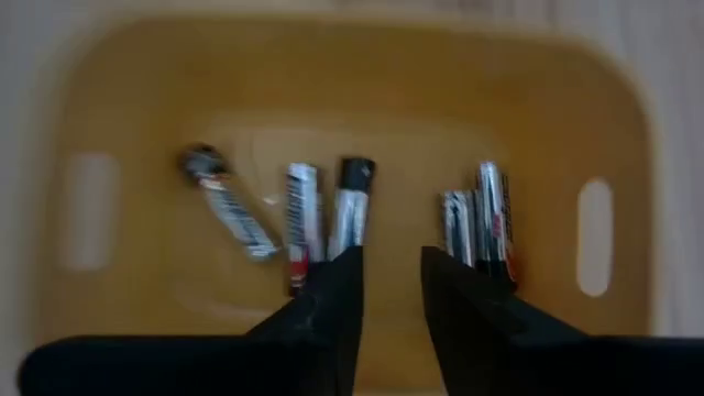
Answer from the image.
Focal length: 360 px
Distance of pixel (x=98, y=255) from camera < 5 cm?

no

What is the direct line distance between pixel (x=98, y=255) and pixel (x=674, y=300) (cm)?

approx. 21.7 cm

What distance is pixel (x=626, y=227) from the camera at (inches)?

approx. 3.9 in

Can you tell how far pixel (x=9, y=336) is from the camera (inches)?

approx. 5.6 in

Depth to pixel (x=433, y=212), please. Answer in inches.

approx. 5.7 in

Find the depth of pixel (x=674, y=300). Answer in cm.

approx. 14.9 cm

